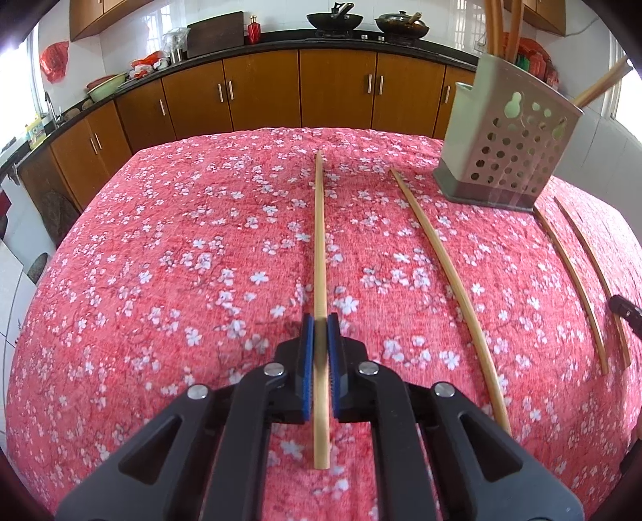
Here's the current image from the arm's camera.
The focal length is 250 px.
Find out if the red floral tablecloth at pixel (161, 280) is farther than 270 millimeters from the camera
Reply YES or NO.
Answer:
NO.
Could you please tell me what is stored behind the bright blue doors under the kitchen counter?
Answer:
Those doors are actually brown, and they're closed.
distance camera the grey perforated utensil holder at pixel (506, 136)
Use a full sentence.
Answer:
The depth at the grey perforated utensil holder at pixel (506, 136) is 143 millimeters.
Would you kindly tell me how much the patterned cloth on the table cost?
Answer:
I'm sorry, but the photo can't show what the cloth cost.
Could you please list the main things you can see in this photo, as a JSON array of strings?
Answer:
["floral tablecloth", "wooden sticks", "perforated holder", "black gripper fingers", "wooden cabinets", "dark countertop", "lidded pan", "wok", "green bowl", "red bottle"]
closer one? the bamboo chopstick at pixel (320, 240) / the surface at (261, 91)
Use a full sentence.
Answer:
Of the bamboo chopstick at pixel (320, 240) and the surface at (261, 91), the lower depth value goes to the bamboo chopstick at pixel (320, 240).
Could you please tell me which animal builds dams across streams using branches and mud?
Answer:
Beavers build dams across streams using branches and mud.
